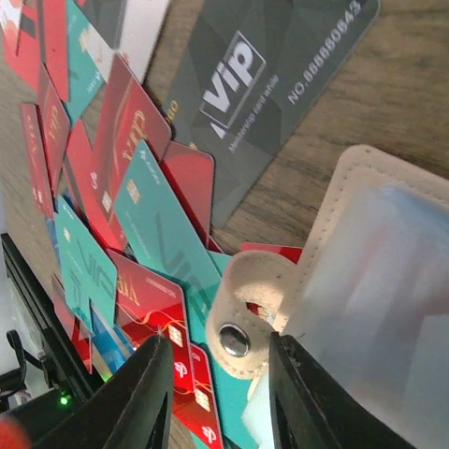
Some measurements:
Prompt: If this photo were turned upside down, would the red card at (30, 119) show up to the right or left of the black card at (260, 58)?
Response: right

Prompt: If this photo were mirrored left-to-right, would the red card at (30, 119) then appear to the left of the black card at (260, 58)?
Response: no

Prompt: With only the camera's flash lighting them and equally reflective surfaces, which should I tell someone will look brighter, the red card at (30, 119) or the black card at (260, 58)?
Response: the black card

